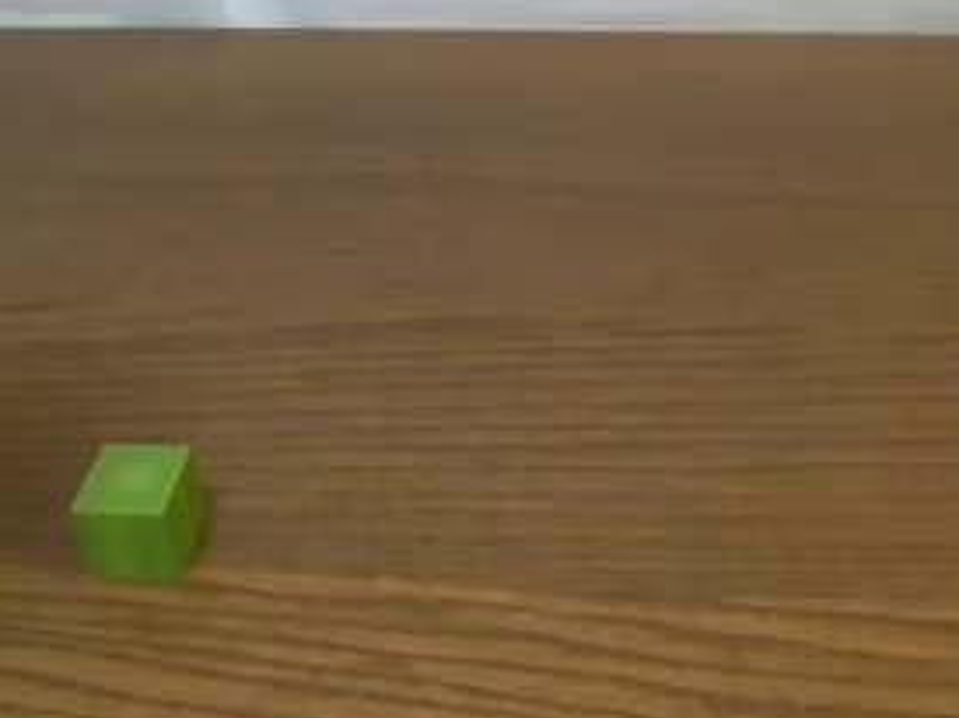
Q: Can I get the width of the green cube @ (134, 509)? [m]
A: 0.036 meters
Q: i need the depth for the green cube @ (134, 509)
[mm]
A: 310 millimeters
